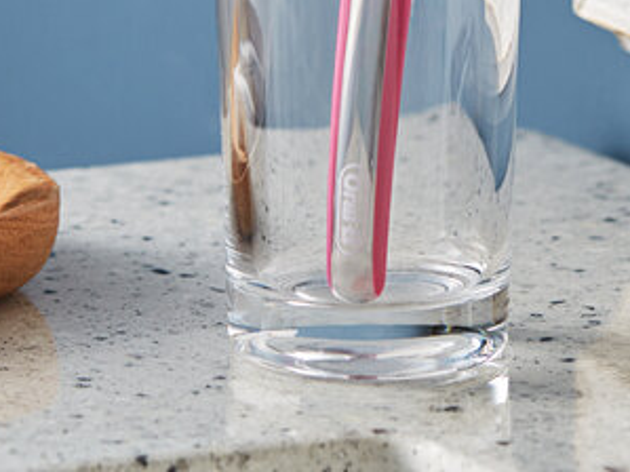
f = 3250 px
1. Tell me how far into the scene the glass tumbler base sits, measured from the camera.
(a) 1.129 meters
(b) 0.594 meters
b
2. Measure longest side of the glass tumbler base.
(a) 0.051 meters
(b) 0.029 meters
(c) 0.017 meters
a
